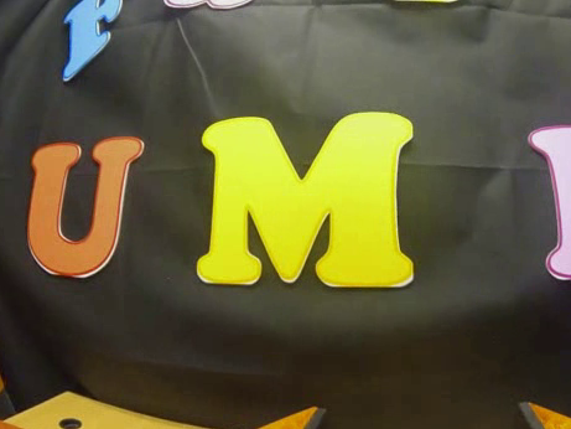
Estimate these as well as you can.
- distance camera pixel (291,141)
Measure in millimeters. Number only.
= 659
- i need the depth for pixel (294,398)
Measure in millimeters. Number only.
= 632
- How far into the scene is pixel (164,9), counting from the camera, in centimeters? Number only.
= 76.0
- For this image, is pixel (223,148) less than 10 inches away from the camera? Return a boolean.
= False
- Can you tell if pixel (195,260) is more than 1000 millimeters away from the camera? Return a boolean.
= False
